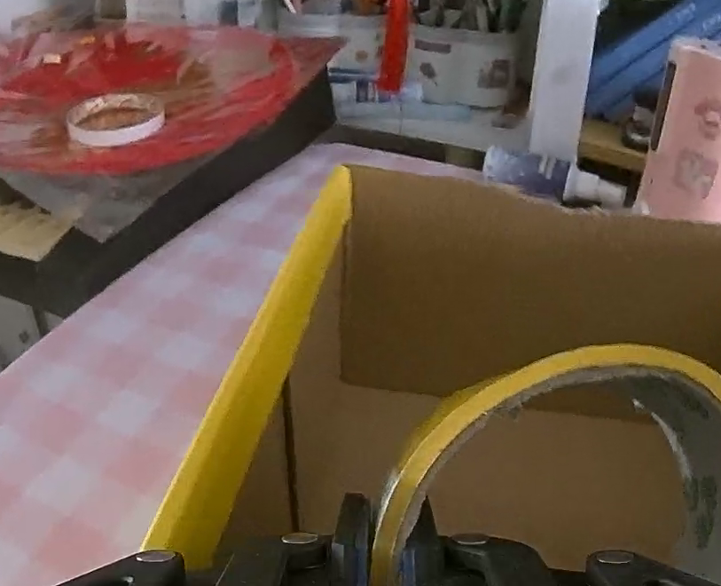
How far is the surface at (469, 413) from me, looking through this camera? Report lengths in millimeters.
Roughly 106 mm
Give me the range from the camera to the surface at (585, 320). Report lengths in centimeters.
Roughly 28 cm
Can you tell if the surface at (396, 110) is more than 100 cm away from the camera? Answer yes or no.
No
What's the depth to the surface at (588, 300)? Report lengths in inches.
Roughly 11 in
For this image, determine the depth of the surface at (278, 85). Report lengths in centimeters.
Roughly 54 cm
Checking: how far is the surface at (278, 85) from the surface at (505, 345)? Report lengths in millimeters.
Roughly 344 mm
